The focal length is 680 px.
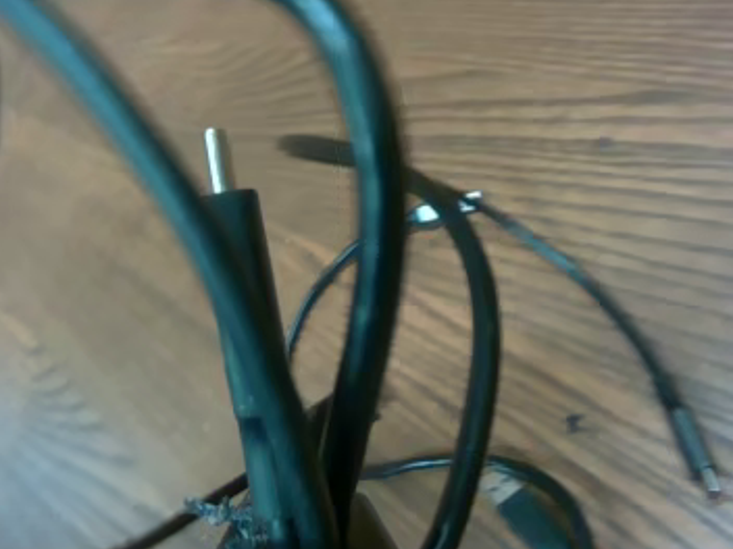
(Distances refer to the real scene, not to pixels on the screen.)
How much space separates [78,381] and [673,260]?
387 millimetres

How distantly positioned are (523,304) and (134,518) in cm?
24.9

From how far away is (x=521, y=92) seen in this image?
333 millimetres

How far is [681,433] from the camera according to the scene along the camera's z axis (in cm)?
23.1

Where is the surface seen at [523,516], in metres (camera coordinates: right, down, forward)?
(0.056, 0.087, 0.246)

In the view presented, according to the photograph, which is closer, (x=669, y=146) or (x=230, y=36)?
(x=669, y=146)

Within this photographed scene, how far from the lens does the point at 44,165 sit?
66.1 centimetres

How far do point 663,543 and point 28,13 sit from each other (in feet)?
0.760

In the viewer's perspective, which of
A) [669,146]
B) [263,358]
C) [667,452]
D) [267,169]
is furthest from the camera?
[267,169]

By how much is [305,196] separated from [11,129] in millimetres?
542

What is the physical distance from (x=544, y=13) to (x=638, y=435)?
0.216m

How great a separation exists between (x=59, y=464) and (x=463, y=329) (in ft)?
0.986

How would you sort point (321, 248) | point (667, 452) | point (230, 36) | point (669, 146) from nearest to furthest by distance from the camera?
point (667, 452)
point (669, 146)
point (321, 248)
point (230, 36)

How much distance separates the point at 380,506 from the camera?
0.942 ft

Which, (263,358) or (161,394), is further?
(161,394)

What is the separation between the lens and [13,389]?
1.693 ft

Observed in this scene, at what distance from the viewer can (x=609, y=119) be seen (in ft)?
0.980

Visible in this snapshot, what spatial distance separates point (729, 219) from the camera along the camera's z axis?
0.825ft

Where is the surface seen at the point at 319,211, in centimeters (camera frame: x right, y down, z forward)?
(-2.7, -3.6, 38.6)

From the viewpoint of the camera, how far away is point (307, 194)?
398mm

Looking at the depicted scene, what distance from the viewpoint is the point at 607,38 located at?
1.041ft

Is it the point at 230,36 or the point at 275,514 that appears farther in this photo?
the point at 230,36

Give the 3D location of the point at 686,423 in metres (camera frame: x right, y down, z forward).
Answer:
(0.107, 0.050, 0.232)
